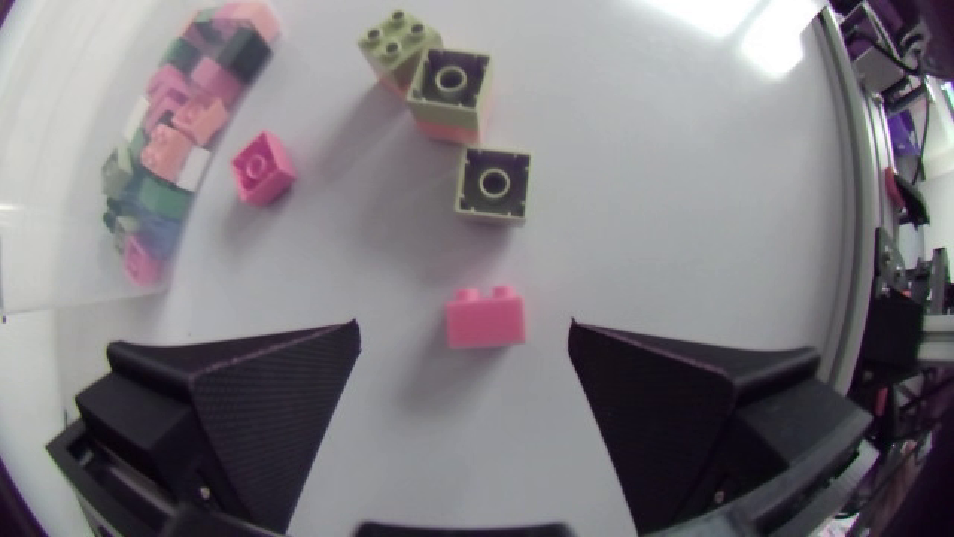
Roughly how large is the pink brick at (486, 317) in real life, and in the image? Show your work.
Real size ≈ 3.1 cm
Edges: (446, 320), (523, 315)
Size in pixels = √((523 − 446)² + (320 − 315)²) = 77 px
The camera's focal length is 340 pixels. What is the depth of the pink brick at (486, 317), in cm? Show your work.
Depth = focal length × real size ÷ size in pixels = 340 × 3.1 ÷ 77 = 13.7 cm
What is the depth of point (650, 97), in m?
0.17
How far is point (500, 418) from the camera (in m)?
0.16
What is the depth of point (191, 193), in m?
0.18
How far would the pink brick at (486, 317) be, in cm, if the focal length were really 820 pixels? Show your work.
Depth = focal length × real size ÷ size in pixels = 820 × 3.1 ÷ 77 = 33.0 cm
